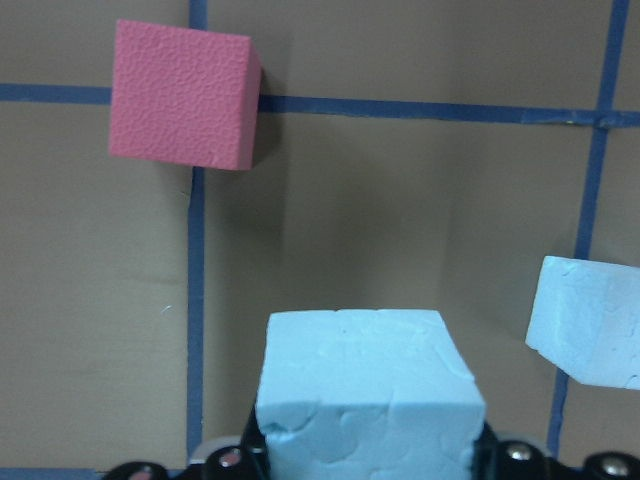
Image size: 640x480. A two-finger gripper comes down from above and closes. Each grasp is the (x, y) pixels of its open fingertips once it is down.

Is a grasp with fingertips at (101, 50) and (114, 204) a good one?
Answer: No

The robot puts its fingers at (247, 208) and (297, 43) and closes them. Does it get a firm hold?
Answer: No

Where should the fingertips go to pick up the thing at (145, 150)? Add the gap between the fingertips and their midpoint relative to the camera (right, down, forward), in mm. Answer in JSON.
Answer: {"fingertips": [[174, 16], [210, 188]], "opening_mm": 87, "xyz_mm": [-67, -71, 240]}

